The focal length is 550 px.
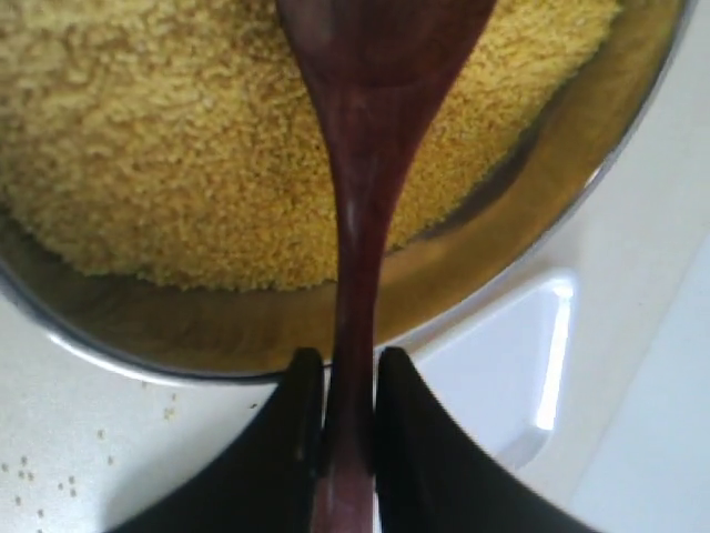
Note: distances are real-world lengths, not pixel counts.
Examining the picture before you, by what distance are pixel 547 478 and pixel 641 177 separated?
304 mm

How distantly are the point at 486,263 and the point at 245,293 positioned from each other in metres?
0.063

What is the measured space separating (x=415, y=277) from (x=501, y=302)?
14.5 centimetres

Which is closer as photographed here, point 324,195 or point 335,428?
point 335,428

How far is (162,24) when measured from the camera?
86mm

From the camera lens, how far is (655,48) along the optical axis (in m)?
0.130

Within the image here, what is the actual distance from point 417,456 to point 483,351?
234 millimetres

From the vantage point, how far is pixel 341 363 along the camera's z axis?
3.84 inches

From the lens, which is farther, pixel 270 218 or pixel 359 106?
pixel 270 218

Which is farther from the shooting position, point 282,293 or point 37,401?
point 37,401

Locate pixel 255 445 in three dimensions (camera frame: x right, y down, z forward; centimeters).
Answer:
(-1.4, 2.9, 7.9)

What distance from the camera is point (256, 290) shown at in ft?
0.414

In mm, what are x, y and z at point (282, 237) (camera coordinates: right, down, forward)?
(-16, -2, 121)

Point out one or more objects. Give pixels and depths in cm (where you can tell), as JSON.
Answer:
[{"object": "wooden spoon", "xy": [361, 146], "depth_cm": 9.2}, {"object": "steel bowl", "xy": [223, 334]}, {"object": "millet", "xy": [145, 146], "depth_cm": 9.6}, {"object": "pale table", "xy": [67, 445], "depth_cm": 17.7}]

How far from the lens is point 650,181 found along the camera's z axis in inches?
12.10

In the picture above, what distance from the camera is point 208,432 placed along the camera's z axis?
0.693 feet

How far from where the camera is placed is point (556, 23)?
0.130 m

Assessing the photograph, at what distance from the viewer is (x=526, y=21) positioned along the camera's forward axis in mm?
127
